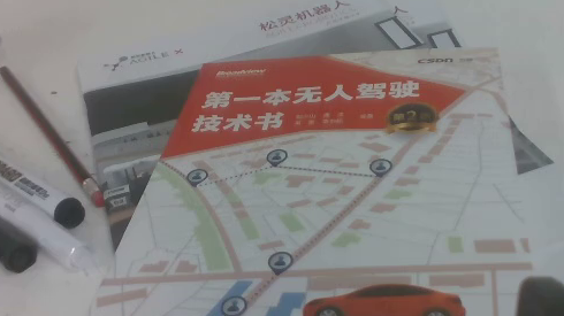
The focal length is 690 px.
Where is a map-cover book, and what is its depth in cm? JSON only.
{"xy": [304, 303], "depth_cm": 27.9}
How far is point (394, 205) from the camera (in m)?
0.31
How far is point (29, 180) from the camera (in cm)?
38.1
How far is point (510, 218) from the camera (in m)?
0.30
